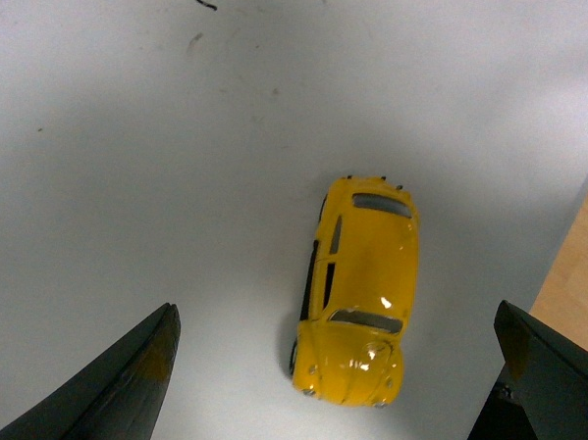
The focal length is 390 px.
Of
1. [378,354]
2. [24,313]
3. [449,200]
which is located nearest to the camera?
[378,354]

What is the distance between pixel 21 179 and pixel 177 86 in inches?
3.48

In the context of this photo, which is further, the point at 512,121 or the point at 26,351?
the point at 512,121

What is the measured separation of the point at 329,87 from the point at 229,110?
2.21 inches

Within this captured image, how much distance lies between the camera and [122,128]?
19.8 cm

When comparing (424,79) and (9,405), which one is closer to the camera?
(9,405)

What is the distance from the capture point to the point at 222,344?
0.596 ft

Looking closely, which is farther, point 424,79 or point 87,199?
point 424,79

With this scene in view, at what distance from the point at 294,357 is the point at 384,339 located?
4.0cm

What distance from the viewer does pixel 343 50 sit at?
0.727 feet

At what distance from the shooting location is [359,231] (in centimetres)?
16.1

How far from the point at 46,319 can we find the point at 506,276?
0.750 feet

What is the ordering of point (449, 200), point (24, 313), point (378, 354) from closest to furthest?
point (378, 354) < point (24, 313) < point (449, 200)

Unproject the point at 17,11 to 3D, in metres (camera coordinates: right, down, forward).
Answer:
(-0.144, -0.109, 0.205)

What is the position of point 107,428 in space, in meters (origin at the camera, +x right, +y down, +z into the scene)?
(-0.033, 0.037, 0.069)

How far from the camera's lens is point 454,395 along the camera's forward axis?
191mm

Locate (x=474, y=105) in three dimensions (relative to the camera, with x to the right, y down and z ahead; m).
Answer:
(0.104, -0.066, 0.225)

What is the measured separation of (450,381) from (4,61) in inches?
10.87

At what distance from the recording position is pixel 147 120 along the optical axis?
0.200 meters

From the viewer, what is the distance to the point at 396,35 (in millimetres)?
228

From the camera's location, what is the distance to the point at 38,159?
19.1 cm

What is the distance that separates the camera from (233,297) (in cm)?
18.7
